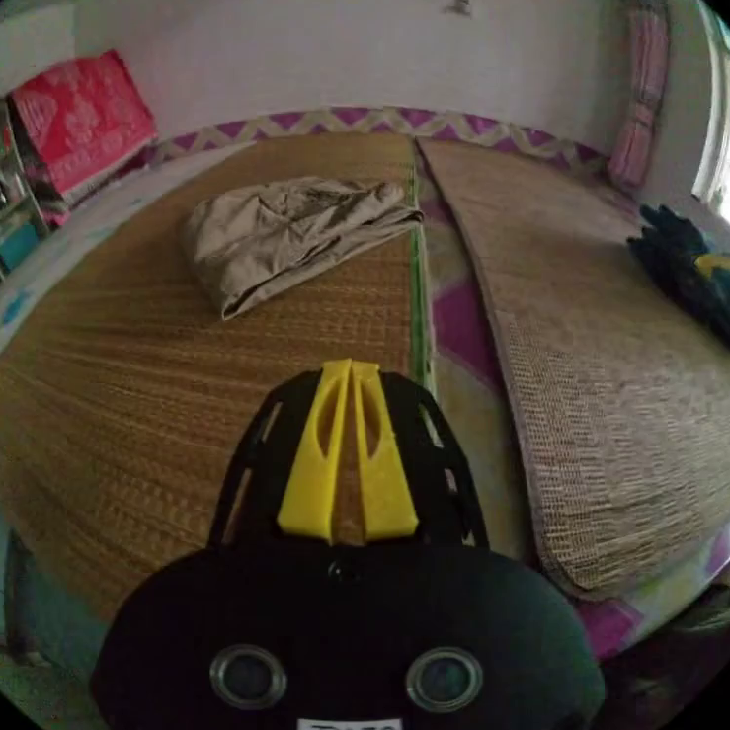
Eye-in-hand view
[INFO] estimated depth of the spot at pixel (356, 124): 137.2 centimetres
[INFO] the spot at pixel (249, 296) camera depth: 36.1 centimetres
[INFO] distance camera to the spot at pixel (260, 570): 4.6 centimetres
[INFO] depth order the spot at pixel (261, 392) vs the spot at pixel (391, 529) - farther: The spot at pixel (261, 392)
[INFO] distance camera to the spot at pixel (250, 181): 78.3 centimetres
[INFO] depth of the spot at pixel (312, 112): 131.9 centimetres
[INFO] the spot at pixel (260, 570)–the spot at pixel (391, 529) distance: 3.2 centimetres
